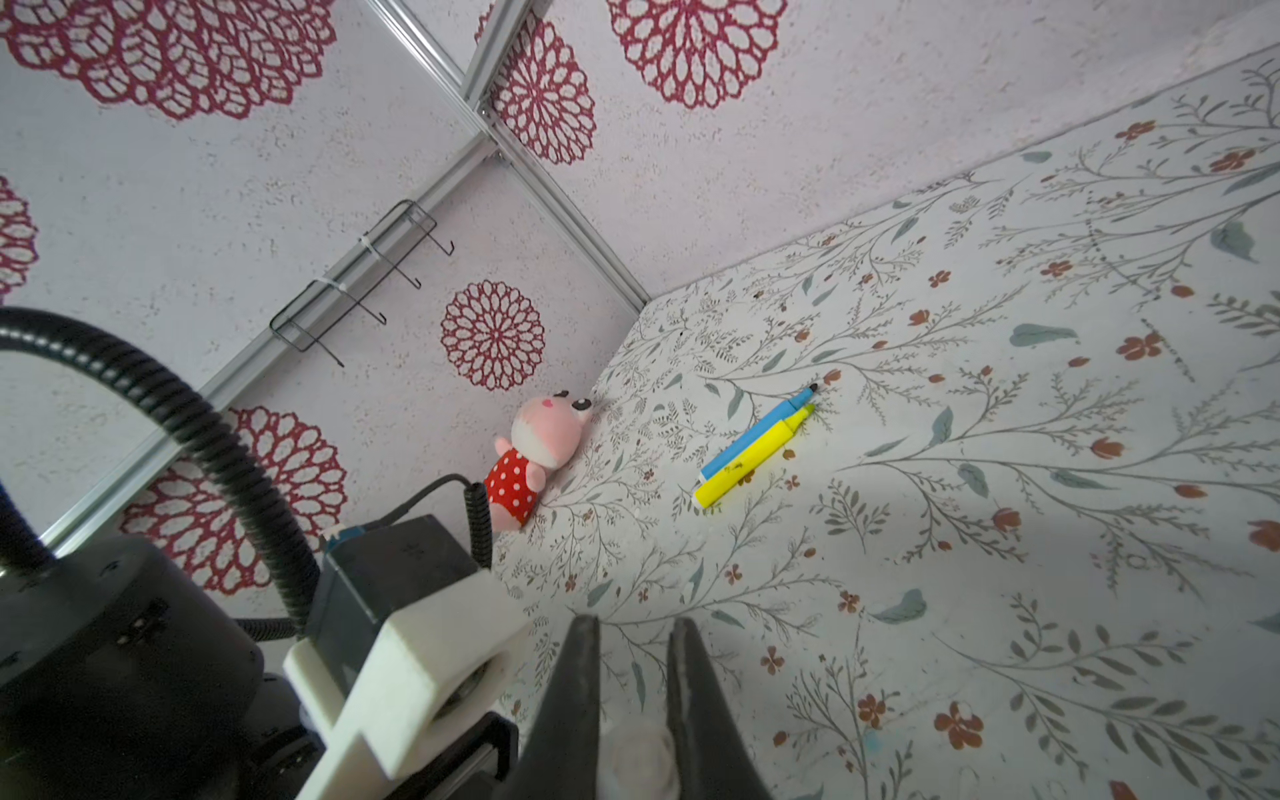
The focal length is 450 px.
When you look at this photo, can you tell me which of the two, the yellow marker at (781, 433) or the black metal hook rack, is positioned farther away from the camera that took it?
The black metal hook rack.
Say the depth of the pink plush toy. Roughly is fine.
586 millimetres.
